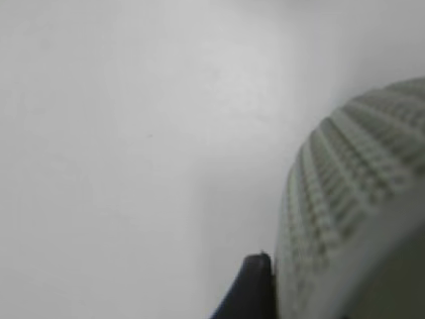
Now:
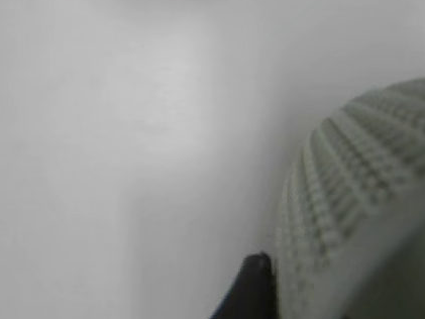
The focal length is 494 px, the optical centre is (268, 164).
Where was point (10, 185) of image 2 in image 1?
[161, 171]
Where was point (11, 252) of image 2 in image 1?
[161, 234]
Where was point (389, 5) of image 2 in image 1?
out of view
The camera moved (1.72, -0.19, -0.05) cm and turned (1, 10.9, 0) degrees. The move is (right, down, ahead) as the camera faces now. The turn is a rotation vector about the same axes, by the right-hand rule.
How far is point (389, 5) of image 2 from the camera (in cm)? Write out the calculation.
Match in image 1: out of view, so can't triangulate
Depth ≈ 18.8 cm
